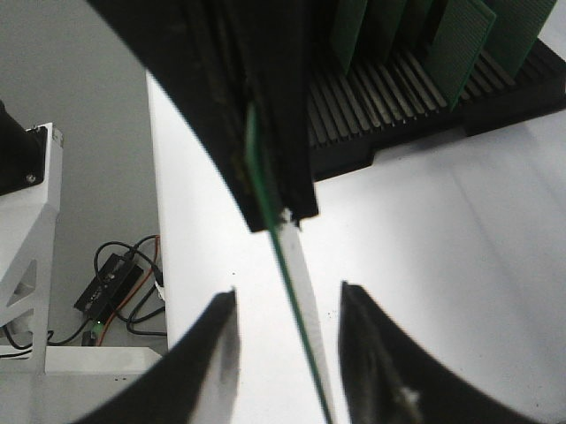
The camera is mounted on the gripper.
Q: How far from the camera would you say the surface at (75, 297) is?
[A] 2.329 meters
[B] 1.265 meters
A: B
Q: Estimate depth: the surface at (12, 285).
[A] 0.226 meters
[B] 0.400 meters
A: B
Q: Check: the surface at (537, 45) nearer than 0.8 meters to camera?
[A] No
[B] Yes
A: B
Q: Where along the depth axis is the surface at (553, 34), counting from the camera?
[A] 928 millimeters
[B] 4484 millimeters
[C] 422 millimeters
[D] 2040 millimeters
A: C
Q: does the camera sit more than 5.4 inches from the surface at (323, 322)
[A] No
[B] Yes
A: B
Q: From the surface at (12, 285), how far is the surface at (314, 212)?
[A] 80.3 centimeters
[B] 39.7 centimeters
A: B
